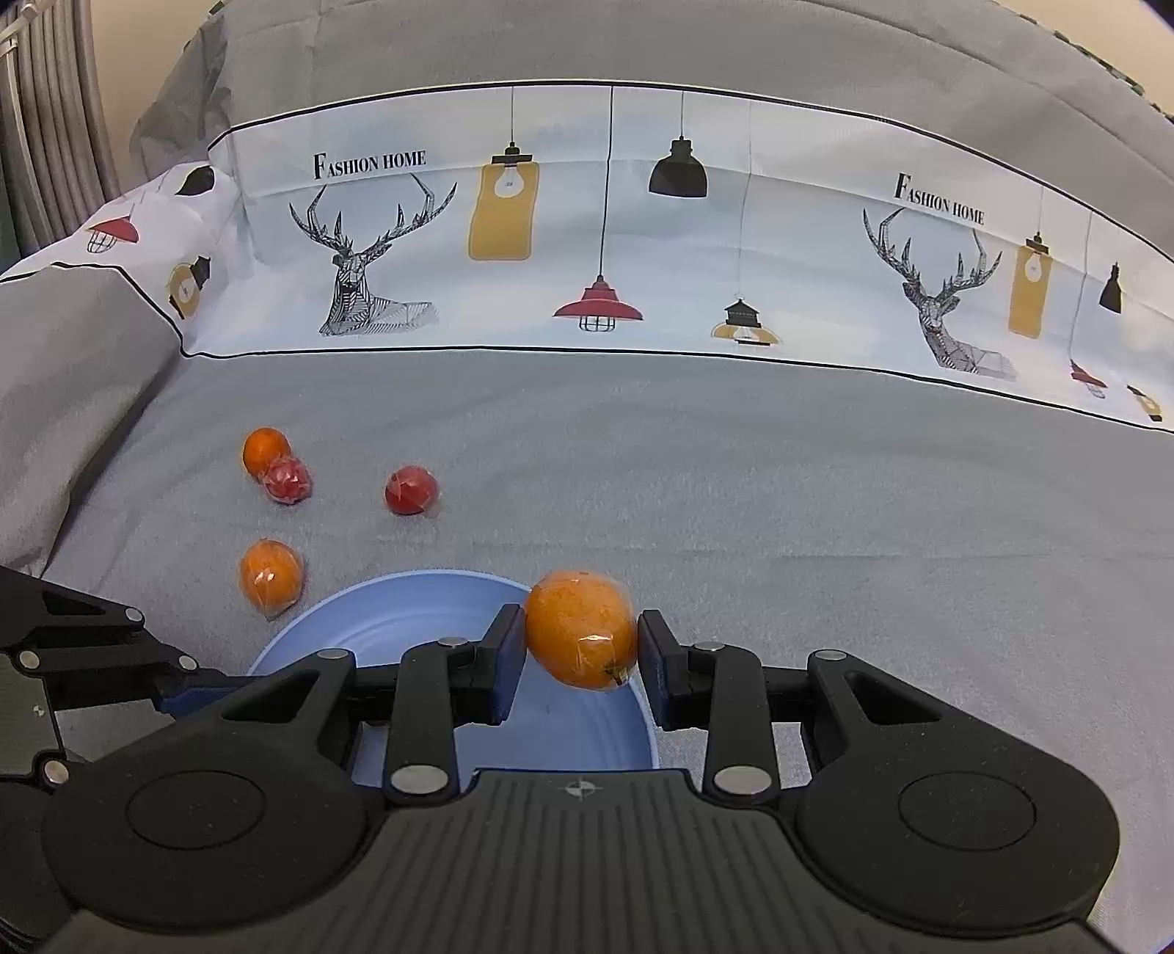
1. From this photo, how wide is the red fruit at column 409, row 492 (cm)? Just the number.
3.4
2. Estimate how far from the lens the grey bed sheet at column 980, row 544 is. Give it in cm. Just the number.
31.5
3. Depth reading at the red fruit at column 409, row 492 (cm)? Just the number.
32.8
